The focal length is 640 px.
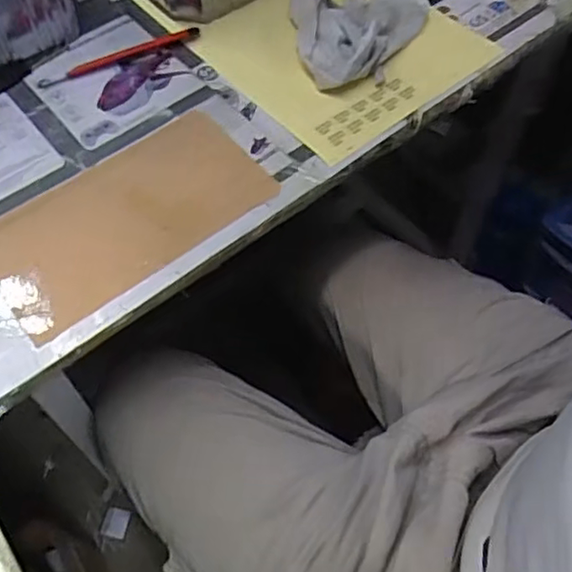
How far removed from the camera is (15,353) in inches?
16.06

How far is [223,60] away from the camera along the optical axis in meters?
0.550

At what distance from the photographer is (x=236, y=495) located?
50.1 centimetres

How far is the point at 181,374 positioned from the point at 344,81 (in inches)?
11.46

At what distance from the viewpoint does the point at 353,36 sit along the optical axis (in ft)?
1.783

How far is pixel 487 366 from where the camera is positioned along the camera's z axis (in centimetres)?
57.2

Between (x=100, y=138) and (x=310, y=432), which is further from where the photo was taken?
(x=310, y=432)

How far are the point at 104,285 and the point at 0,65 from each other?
0.237 meters

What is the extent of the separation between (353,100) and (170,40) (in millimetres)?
175

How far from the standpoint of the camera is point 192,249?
1.478 ft

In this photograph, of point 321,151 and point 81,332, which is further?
point 321,151

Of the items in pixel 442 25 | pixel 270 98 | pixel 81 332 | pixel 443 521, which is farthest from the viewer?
pixel 442 25

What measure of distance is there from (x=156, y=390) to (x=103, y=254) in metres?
0.151

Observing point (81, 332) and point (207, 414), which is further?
point (207, 414)

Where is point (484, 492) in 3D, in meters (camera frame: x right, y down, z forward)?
(0.145, 0.151, 0.493)

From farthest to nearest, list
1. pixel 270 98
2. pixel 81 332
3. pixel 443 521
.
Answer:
pixel 270 98, pixel 443 521, pixel 81 332

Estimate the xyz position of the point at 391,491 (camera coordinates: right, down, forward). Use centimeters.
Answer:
(8.0, 15.7, 50.8)

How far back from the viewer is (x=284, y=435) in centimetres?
56.1

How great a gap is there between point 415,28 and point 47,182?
349 millimetres

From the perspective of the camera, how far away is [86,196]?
0.471m

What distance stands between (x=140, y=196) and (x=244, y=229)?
8.6 cm

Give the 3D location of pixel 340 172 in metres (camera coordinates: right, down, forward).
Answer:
(0.042, -0.088, 0.493)

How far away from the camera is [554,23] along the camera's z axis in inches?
22.87
